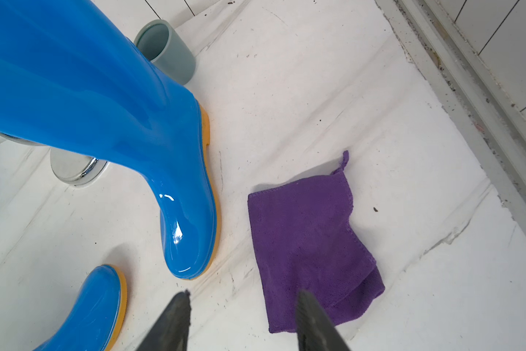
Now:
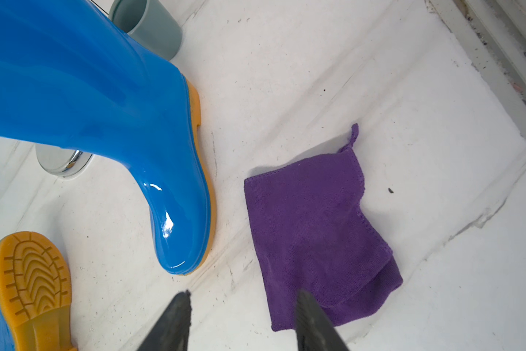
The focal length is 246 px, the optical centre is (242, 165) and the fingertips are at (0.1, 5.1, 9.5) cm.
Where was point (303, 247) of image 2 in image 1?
[299, 256]
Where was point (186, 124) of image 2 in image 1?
[198, 143]
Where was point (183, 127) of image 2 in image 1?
[195, 146]
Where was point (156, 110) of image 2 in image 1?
[173, 130]
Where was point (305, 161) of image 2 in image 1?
[303, 181]
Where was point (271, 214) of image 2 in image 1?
[272, 226]
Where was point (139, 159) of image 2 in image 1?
[157, 172]
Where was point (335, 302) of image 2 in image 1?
[326, 305]
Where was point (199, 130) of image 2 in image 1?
[208, 149]
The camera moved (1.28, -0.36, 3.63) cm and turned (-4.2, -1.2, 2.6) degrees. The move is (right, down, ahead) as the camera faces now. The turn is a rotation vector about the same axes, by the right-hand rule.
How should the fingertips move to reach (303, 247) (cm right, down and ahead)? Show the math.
In image 1: (299, 256)
Lens distortion: small, but non-square pixels can throw off triangulation
Depth by eye ≈ 22.3 cm
Right of the camera ≈ 5.6 cm
Down from the camera ≈ 7.0 cm
Offset = (right, down, depth) - fingertips = (5.6, 7.0, 22.3) - (0.1, 5.1, 9.5) = (5.5, 1.9, 12.8) cm
Between the fingers? no
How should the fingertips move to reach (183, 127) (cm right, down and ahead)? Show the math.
In image 1: (195, 146)
Lens distortion: small
Corrected for the turn = (195, 146) rotated by (4.2, 1.2, -2.6) degrees = (199, 130)
Shift in x = 199 - 183 = 16 px
Pixels from centre = 199 - 242 = -43 px
Depth = (focal length · move right - pixels from centre · move ahead) / shift = (246 · 1.28 - (-43) · 3.63) / 16 = (314.88 - (-156.09)) / 16 = 470.97 / 16 = 29.4 cm
Right of the camera ≈ -7.0 cm
Down from the camera ≈ -4.2 cm
Offset = (right, down, depth) - fingertips = (-7.0, -4.2, 29.4) - (0.1, 5.1, 9.5) = (-7.1, -9.3, 19.9) cm
Between the fingers? no
